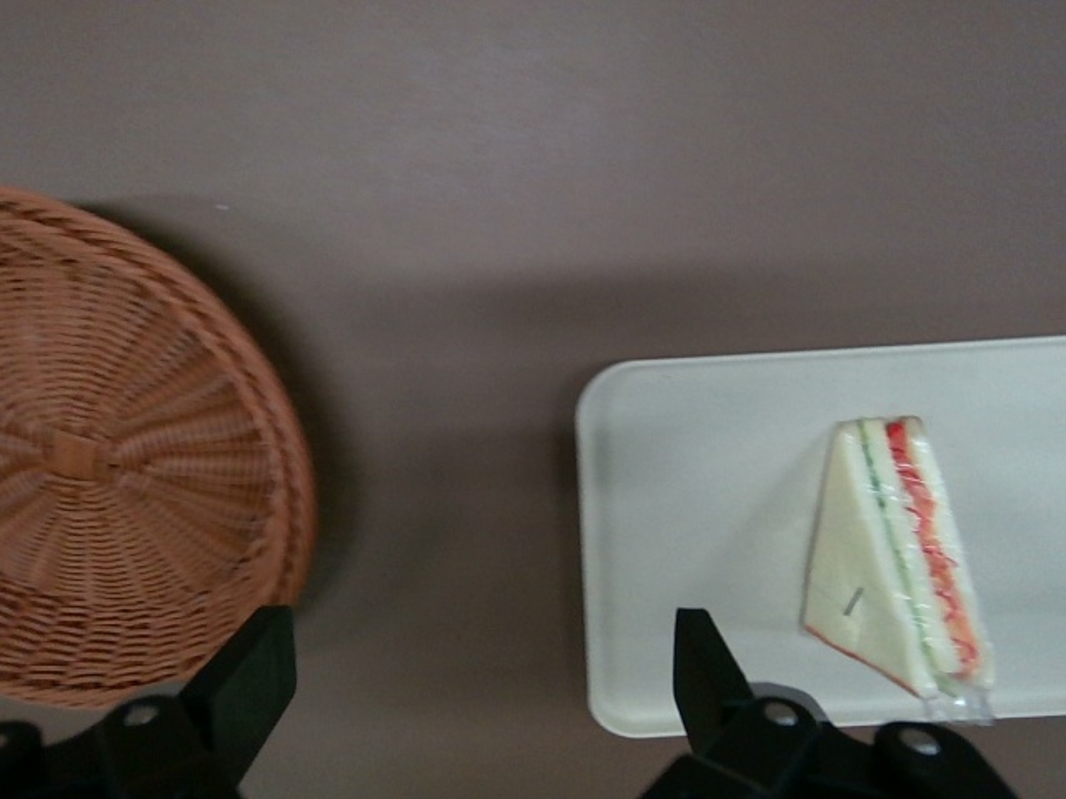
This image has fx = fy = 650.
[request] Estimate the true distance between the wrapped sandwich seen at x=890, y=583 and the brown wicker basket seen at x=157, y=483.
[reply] 40.9 centimetres
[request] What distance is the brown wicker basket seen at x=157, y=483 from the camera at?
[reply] 37.7 centimetres
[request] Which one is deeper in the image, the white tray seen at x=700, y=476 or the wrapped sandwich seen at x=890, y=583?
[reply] the white tray
